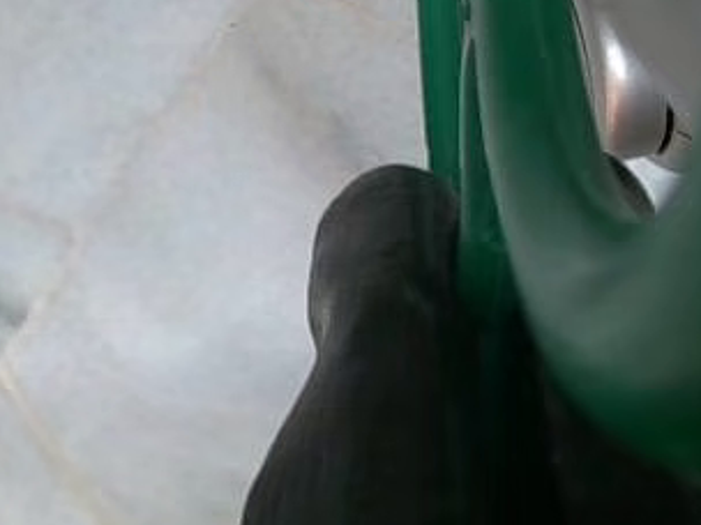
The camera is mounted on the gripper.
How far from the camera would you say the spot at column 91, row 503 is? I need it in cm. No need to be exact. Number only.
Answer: 75
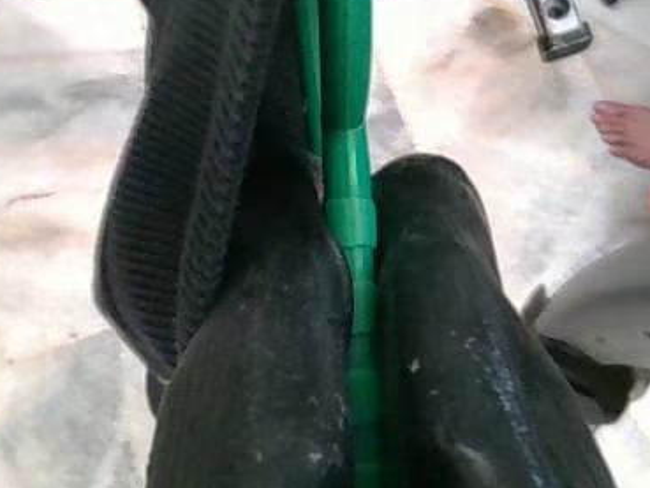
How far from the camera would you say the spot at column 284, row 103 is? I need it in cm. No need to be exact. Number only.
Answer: 9
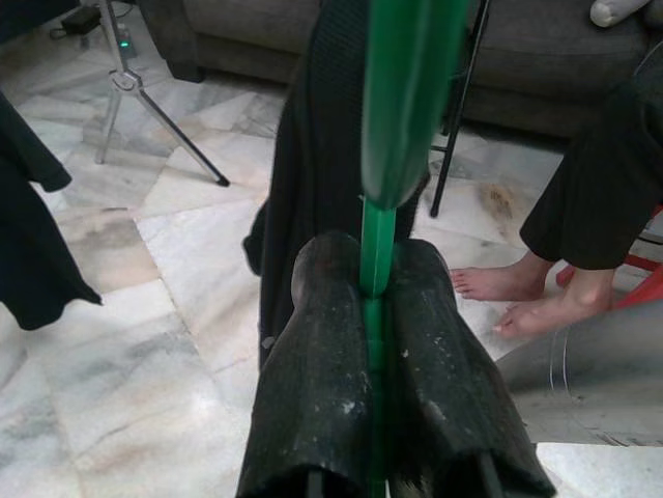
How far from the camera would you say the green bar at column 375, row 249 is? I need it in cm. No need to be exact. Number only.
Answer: 7
